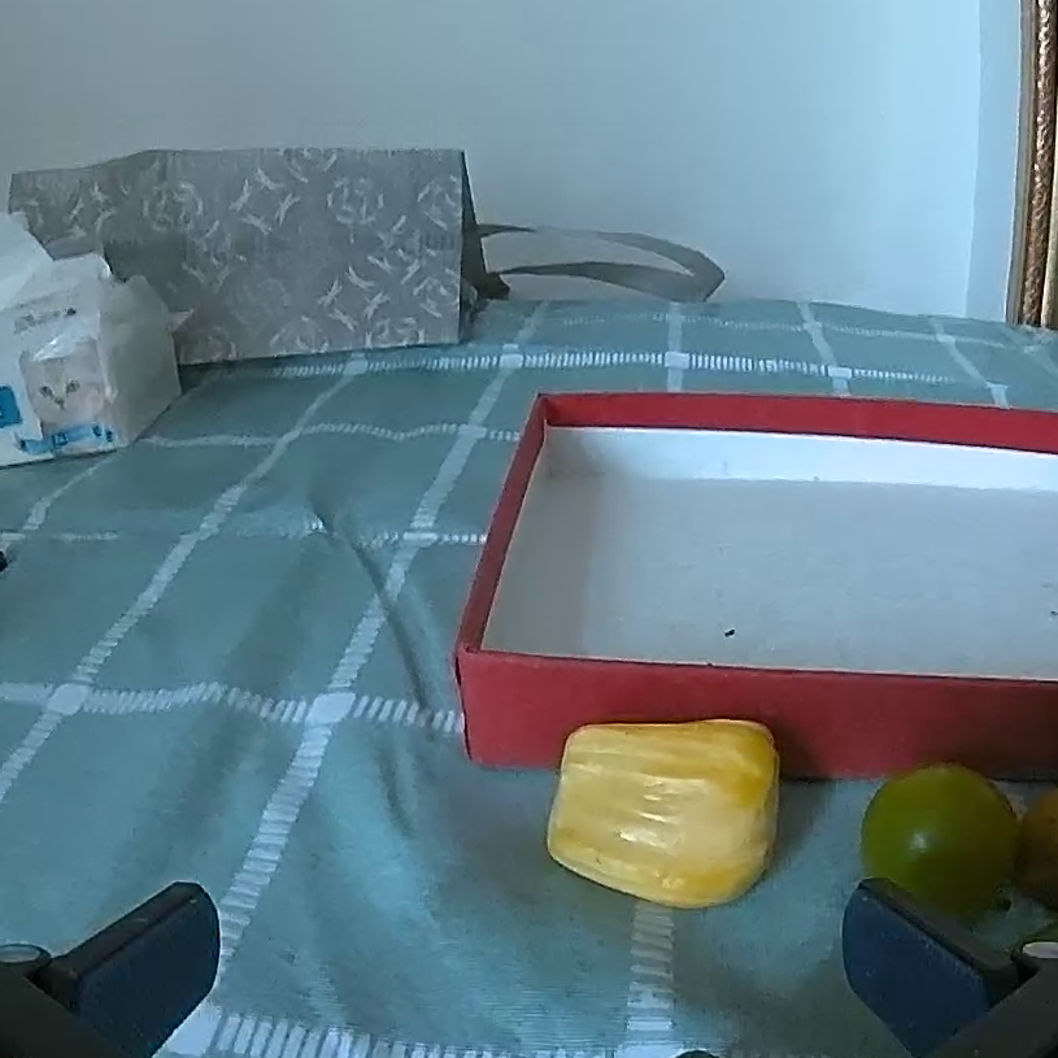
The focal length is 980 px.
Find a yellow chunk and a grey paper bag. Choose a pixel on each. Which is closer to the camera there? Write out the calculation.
Yellow chunk: at (661, 811), depth ≈ 20.1 cm
Grey paper bag: at (271, 248), depth ≈ 51.9 cm
Compare the depths: 20.1 < 51.9
Answer: yellow chunk
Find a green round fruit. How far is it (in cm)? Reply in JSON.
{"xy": [943, 828], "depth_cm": 18.0}
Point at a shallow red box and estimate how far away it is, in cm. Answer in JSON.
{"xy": [892, 583], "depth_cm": 30.8}
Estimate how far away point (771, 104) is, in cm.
70.9
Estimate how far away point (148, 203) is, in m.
0.501
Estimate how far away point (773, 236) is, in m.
0.772
